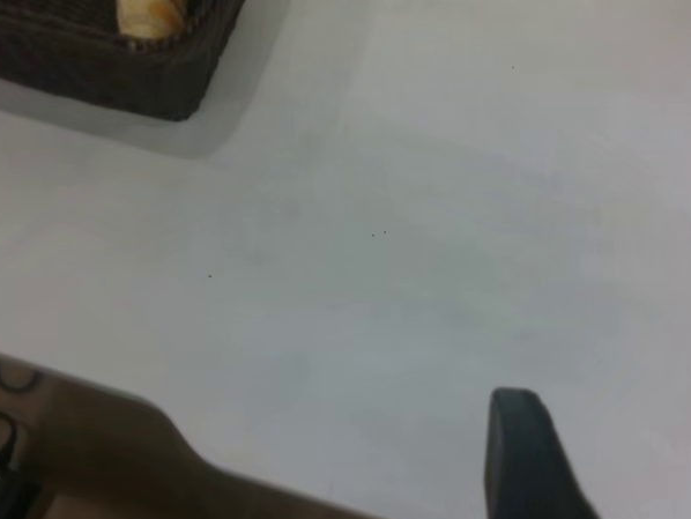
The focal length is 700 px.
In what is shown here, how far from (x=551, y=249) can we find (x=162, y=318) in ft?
0.86

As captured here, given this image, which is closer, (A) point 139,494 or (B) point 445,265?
(B) point 445,265

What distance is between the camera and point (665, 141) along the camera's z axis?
0.52 m

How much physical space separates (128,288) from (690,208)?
0.39 m

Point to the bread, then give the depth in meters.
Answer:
[151, 7], 0.458 meters

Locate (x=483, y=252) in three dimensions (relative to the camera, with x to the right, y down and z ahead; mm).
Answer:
(93, -5, 474)

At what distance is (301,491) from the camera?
40.5 cm

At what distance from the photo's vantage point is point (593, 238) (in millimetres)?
482

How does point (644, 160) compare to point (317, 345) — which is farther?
point (644, 160)

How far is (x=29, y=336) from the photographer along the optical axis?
439mm

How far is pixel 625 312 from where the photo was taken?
0.46 m

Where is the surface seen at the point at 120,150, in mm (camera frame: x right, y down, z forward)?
(-158, -76, 498)

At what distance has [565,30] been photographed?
1.839ft

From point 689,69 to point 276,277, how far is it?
1.178 feet

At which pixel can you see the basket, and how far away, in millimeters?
[101, 62], 448 millimeters

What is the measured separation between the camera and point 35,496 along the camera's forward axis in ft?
4.05

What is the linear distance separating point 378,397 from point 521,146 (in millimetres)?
215

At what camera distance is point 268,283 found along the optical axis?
45.9 centimetres

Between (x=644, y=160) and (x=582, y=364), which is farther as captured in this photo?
(x=644, y=160)
